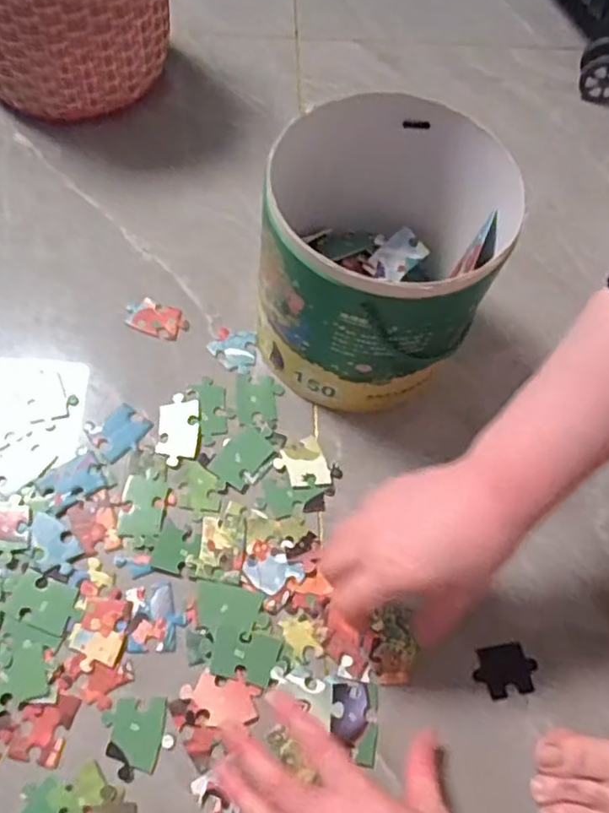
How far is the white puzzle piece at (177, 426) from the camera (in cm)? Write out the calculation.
Edge pixels: (181, 394), (173, 466)
Actual span ≈ 6.0 cm
Apparent span = √((181 - 173)² + (466 - 394)²) = 72 px
Focal length ≈ 640 px
Distance from the camera = focal length · actual span / apparent span = 640 · 6.0 / 72 = 53.3 cm
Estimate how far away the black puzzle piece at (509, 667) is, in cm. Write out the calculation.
Edge pixels: (472, 671), (536, 671)
Actual span ≈ 4.6 cm
Apparent span = 536 - 472 = 64 px
Distance from the camera = focal length · actual span / apparent span = 640 · 4.6 / 64 = 46.0 cm
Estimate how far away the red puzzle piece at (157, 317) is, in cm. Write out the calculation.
Edge pixels: (127, 309), (188, 329)
Actual span ≈ 5.8 cm
Apparent span = √((188 - 127)² + (329 - 309)²) = 64 px
Distance from the camera = focal length · actual span / apparent span = 640 · 5.8 / 64 = 58.0 cm
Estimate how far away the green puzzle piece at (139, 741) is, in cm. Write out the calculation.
Edge pixels: (135, 698), (135, 771)
Actual span ≈ 4.9 cm
Apparent span = 771 - 698 = 73 px
Distance from the camera = focal length · actual span / apparent span = 640 · 4.9 / 73 = 43.0 cm
